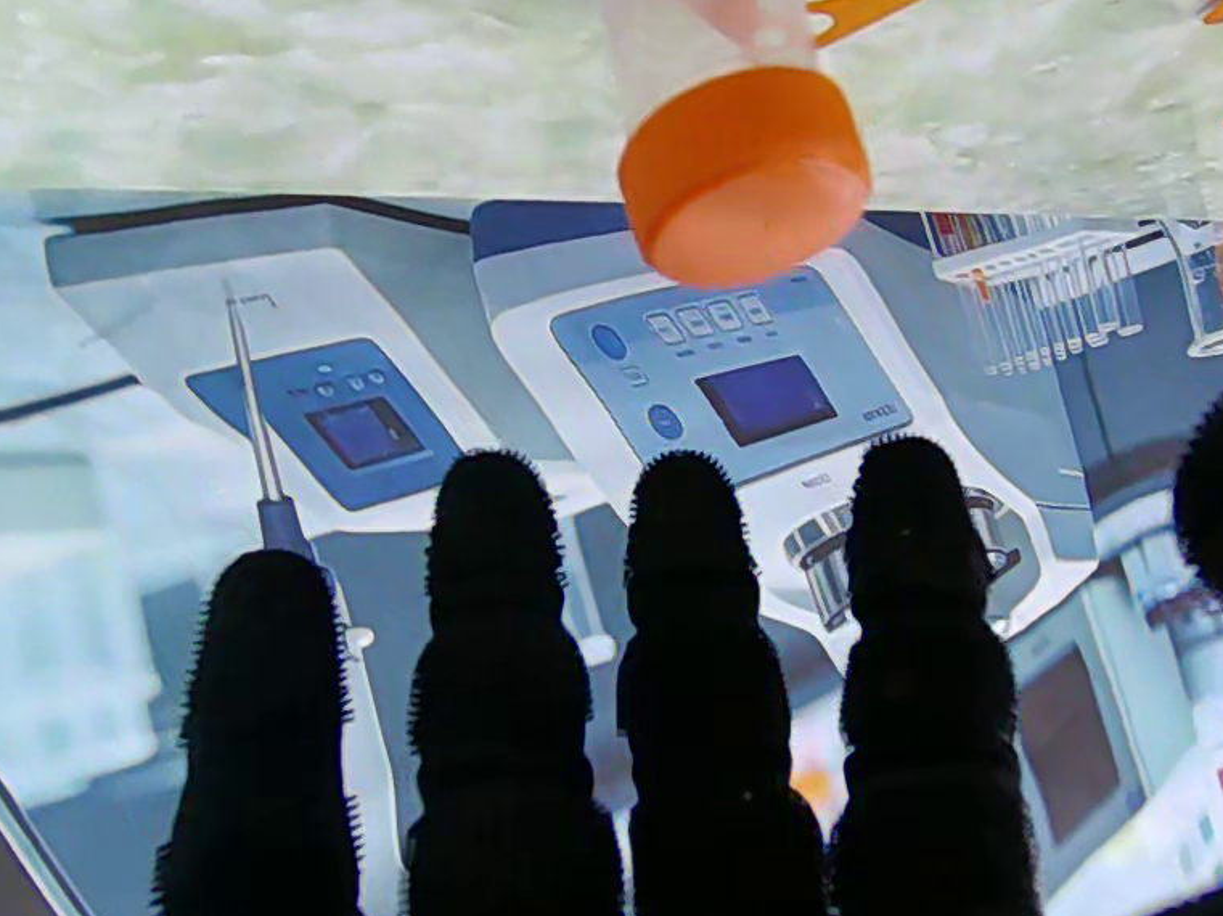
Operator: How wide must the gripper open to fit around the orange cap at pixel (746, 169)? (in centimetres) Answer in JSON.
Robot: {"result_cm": 3.3}
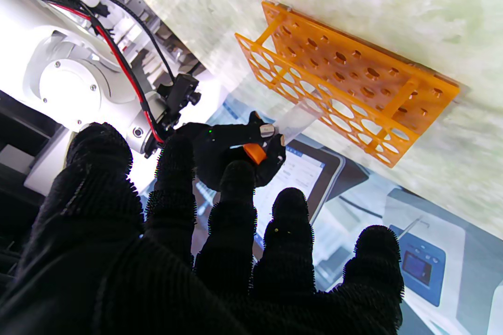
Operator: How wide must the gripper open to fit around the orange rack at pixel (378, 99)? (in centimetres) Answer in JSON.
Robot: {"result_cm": 8.3}
